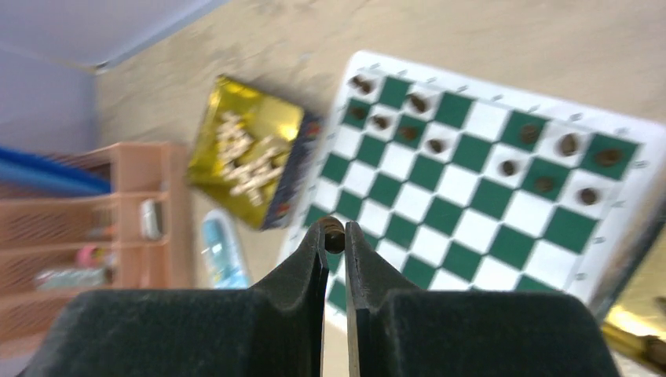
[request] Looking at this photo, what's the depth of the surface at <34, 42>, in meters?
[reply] Its depth is about 0.663 meters.
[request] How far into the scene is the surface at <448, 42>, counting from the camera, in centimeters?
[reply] Approximately 37.9 centimeters.
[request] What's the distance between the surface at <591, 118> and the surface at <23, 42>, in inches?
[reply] Best guess: 37.3 inches.
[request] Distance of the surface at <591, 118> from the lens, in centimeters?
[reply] Looks like 31.3 centimeters.
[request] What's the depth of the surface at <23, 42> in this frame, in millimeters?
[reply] The surface at <23, 42> sits about 660 millimeters away.
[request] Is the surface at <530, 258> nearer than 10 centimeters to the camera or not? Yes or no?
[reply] No
